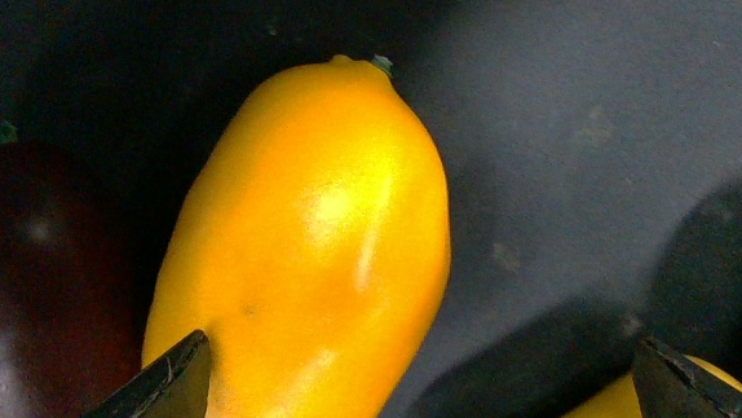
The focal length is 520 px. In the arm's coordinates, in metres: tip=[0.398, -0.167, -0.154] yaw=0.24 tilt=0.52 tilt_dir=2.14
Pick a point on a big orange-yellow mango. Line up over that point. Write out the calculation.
Big orange-yellow mango: pixel (308, 258)
Where the gripper would land: (422, 346)
Offset right in the image ≈ -0.020 m
Offset up in the image ≈ 0.018 m
Image right, in the arm's axes = (cos(yaw), sin(yaw)) = (cos(0.24), sin(0.24)) = (0.971, 0.238)
Image up, in the arm's axes = (-sin(yaw), cos(yaw)) = (-0.238, 0.971)
Move = offset right * image right + offset up * image up = -0.020 * (0.971, 0.238) + 0.018 * (-0.238, 0.971) = (-0.024, 0.013) m
New position = tip + move = (0.398, -0.167) + (-0.024, 0.013) = (0.374, -0.154) m
Distance to move = sqrt((-0.024)^2 + 0.013^2) = 0.027 m
Lined up to begin with (within 0.02 m)? 0.027 >= 0.02, so no
